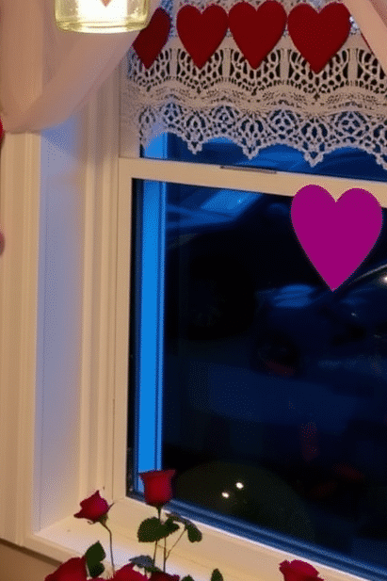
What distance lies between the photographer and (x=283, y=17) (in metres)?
1.78

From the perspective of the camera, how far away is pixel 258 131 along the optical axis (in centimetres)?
186

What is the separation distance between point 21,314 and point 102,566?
510mm

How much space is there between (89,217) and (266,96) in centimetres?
52

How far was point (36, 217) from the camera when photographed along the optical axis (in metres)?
2.04

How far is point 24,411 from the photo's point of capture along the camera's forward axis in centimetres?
212

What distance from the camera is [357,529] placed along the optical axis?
206 cm

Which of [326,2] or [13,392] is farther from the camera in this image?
[13,392]

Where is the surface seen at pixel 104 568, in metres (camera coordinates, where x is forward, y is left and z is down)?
(2.00, 0.17, 0.50)

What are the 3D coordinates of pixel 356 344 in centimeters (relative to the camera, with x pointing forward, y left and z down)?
(200, -30, 9)

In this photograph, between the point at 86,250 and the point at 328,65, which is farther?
the point at 86,250

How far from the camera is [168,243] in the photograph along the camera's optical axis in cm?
218

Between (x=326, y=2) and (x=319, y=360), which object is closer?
(x=326, y=2)

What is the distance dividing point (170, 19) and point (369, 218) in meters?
0.52

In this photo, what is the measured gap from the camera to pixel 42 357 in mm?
2110

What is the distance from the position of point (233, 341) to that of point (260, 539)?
38cm

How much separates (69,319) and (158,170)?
361 millimetres

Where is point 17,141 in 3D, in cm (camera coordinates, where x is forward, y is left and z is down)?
(203, 35, -29)

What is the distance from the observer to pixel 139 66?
79.0 inches

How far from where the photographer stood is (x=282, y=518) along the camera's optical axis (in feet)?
7.02

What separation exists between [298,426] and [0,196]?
737 mm
